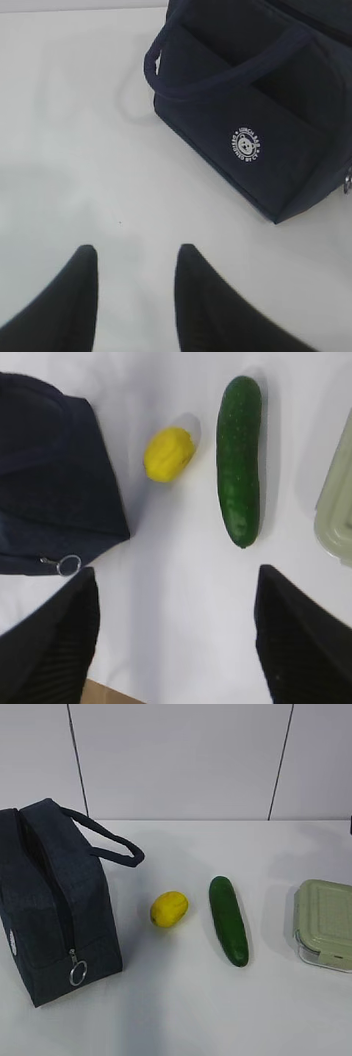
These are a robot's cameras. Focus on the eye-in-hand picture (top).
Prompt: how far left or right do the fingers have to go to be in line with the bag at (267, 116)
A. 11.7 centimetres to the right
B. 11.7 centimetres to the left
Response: A. 11.7 centimetres to the right

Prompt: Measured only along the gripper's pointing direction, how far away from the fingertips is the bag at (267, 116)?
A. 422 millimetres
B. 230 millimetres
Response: B. 230 millimetres

